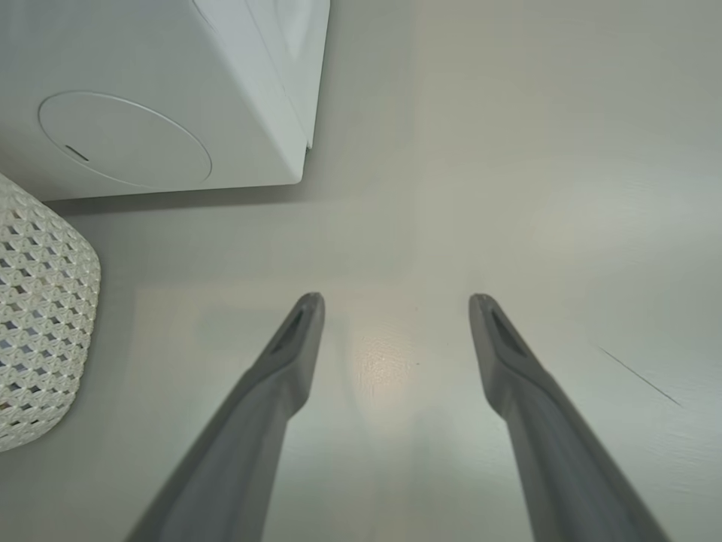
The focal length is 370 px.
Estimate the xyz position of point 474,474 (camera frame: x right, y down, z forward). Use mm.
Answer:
(72, 130, 223)

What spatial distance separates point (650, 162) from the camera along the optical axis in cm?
28.8

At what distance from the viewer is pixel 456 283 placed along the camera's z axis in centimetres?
27.3

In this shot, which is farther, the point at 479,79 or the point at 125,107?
the point at 479,79

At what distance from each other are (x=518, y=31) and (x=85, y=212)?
1.450 feet

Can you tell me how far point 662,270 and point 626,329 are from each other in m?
0.055

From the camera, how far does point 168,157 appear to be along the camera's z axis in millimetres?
288

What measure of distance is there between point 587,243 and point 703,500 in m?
0.181

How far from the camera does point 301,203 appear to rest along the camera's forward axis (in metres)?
0.319

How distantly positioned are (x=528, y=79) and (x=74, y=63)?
34.1 centimetres

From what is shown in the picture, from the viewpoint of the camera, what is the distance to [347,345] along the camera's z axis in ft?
0.876

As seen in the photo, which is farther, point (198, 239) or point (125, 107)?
point (198, 239)

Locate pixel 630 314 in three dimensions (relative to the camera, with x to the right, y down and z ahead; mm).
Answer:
(189, 30, 246)

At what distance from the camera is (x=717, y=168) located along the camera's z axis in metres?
0.278

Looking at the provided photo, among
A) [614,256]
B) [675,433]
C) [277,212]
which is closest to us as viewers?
[675,433]

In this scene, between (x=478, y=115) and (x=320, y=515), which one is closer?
(x=320, y=515)

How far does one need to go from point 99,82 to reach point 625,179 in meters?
0.372

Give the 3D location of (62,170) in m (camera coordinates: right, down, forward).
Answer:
(-0.238, -0.080, 0.305)

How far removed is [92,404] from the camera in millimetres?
277

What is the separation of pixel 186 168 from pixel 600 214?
0.323 meters

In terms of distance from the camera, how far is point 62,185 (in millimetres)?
323

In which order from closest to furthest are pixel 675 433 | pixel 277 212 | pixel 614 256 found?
1. pixel 675 433
2. pixel 614 256
3. pixel 277 212

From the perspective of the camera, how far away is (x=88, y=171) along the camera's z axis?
30.5 cm
